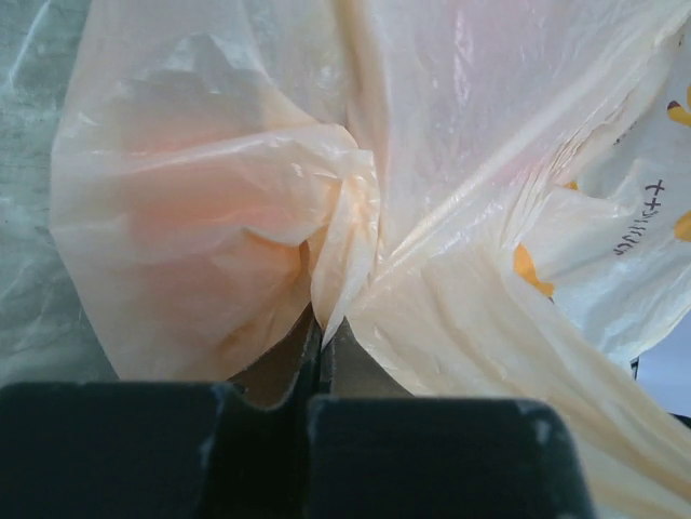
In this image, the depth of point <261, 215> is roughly 17.3 centimeters.
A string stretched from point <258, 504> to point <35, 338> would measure 14.0 centimeters.
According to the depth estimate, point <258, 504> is 5.2 centimeters from the camera.
